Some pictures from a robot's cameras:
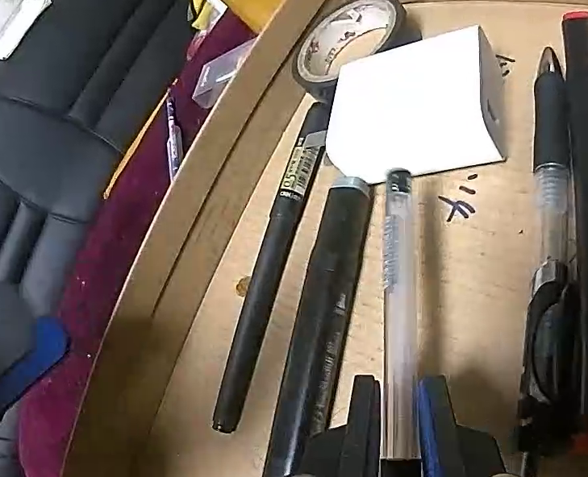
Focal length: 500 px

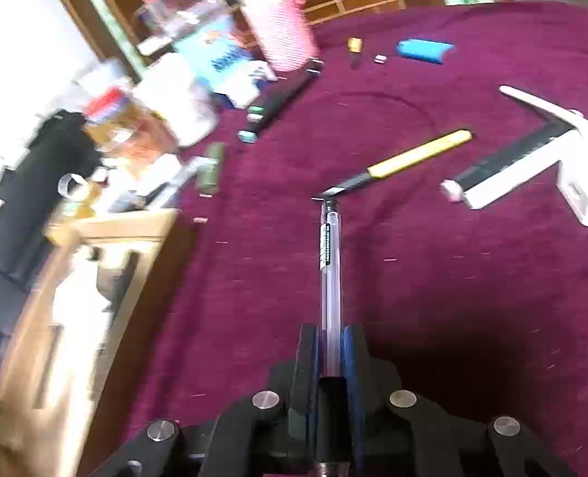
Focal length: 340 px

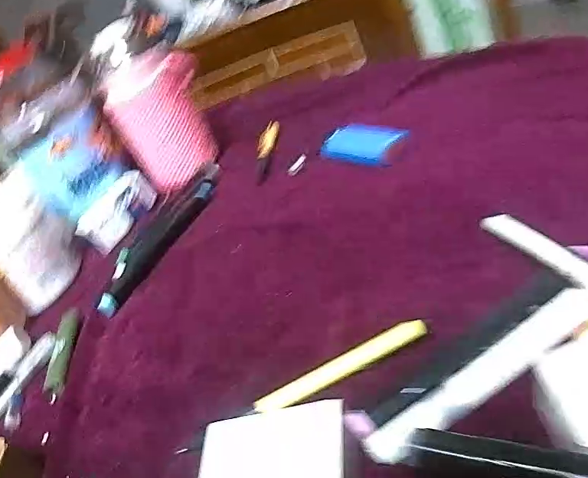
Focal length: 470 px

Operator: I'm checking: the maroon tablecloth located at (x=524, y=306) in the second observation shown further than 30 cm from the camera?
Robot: no
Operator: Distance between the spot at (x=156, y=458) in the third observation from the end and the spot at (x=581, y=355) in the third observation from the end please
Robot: I'd say 19 cm.
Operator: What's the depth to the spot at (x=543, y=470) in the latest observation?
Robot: Approximately 13 cm.
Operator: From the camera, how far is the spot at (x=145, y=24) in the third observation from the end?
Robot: It's roughly 106 cm from the lens.
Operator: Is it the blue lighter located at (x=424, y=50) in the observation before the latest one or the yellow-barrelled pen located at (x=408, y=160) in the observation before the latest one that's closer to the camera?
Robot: The yellow-barrelled pen is closer to the camera.
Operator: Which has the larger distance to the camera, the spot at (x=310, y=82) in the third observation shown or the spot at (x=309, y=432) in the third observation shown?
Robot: That's the spot at (x=310, y=82) in the third observation shown.
